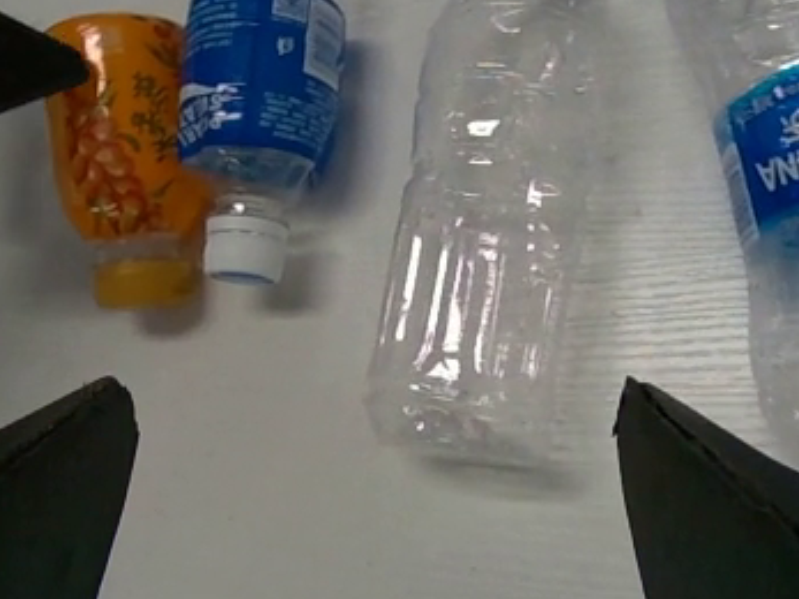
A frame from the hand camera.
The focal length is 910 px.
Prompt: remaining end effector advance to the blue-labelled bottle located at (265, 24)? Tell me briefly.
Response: 21.3cm along the approach axis.

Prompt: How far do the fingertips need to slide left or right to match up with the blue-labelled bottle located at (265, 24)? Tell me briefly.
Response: It's 5.0cm to the left.

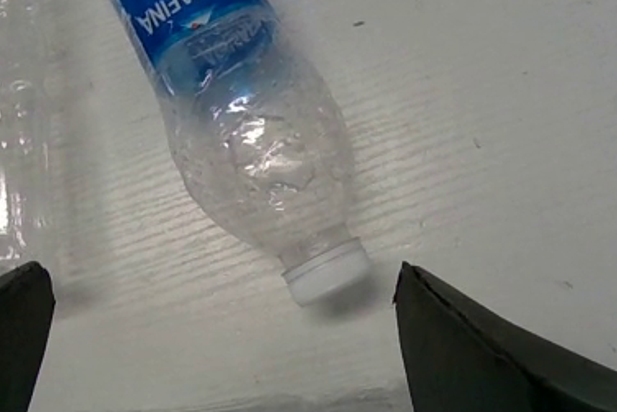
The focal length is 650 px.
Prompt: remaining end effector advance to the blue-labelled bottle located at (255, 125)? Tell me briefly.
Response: 8.8cm along the approach axis.

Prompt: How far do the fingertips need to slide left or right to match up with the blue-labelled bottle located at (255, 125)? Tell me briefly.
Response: It's 0.8cm to the right.

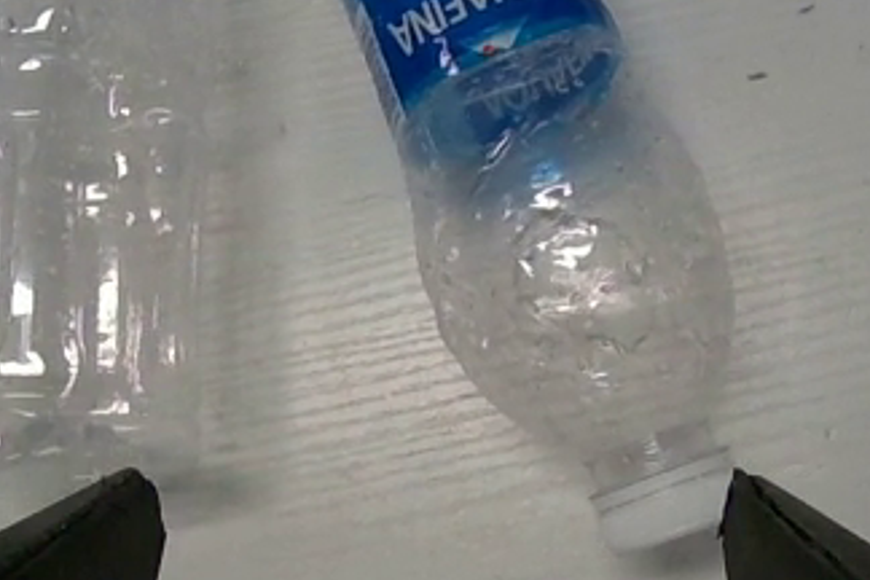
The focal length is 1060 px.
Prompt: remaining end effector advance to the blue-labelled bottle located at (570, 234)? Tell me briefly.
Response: 7.5cm along the approach axis.

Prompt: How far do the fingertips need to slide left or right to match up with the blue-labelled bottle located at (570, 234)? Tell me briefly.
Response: It's 2.3cm to the right.

